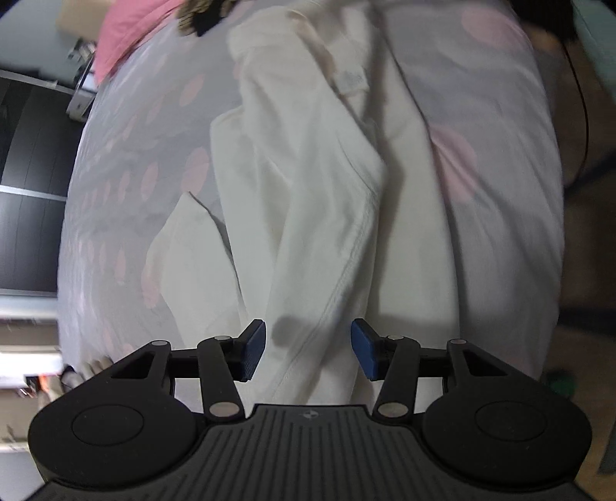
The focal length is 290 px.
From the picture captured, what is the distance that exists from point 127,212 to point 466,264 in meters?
0.550

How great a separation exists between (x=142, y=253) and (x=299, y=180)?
345 millimetres

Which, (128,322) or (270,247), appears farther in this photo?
(128,322)

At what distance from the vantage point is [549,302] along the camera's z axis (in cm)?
14.0

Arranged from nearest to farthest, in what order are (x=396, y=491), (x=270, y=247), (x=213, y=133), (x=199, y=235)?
(x=396, y=491) < (x=270, y=247) < (x=213, y=133) < (x=199, y=235)

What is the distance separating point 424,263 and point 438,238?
0.018 meters

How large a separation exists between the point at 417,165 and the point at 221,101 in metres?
0.284

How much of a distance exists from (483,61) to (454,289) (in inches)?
7.43

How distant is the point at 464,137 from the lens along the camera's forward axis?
0.575ft

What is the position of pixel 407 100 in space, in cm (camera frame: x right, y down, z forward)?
(7.3, -12.1, 19.0)

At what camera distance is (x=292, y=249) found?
0.182m

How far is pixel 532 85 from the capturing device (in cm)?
14.5

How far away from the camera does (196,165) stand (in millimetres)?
340

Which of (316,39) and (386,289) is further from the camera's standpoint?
(316,39)

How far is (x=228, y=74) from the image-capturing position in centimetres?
33.5

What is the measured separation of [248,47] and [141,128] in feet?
1.321

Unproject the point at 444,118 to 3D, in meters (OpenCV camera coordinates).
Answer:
(0.100, -0.106, 0.183)

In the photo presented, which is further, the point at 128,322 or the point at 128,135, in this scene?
the point at 128,135

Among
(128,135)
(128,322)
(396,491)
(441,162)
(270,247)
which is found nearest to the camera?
(396,491)

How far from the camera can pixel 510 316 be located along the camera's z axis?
15.3 centimetres

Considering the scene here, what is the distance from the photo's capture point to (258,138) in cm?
24.0

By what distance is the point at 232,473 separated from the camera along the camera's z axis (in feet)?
0.136

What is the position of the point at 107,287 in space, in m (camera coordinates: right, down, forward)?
(-0.437, 0.061, 0.506)
